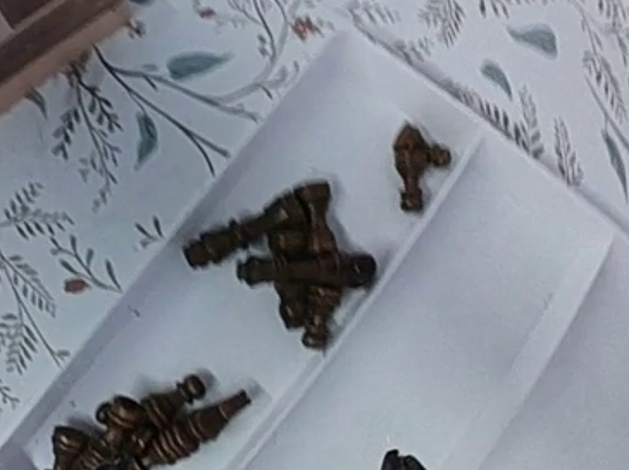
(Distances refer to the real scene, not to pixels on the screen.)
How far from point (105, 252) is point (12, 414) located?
0.090 m

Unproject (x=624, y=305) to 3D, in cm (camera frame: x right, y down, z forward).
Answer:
(16.2, 3.9, 27.7)

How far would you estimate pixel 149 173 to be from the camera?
26.7cm

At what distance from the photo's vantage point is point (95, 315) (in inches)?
9.94

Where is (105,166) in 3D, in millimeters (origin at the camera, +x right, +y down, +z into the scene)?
(-99, -32, 265)

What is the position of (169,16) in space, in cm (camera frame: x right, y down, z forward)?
(-7.4, -11.3, 28.2)

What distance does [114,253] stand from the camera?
0.258 meters

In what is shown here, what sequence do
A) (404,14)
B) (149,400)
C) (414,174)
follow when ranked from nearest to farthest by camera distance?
1. (149,400)
2. (414,174)
3. (404,14)

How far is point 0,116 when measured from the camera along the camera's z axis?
0.263m

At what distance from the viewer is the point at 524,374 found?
9.73 inches

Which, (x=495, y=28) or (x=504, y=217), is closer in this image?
(x=504, y=217)

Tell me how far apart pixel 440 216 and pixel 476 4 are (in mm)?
125

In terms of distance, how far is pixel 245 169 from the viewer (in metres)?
0.271

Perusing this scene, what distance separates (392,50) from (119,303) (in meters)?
0.182

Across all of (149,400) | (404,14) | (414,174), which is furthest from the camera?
(404,14)

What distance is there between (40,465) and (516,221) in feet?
0.830

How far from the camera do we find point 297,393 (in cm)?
24.0

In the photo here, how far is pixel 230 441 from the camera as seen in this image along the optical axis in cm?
24.7

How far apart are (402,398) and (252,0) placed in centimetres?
21.1

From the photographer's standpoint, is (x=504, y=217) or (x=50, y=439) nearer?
(x=50, y=439)

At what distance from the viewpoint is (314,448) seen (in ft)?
0.821

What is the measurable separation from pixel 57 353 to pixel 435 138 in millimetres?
205

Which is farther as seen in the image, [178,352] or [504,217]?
[504,217]
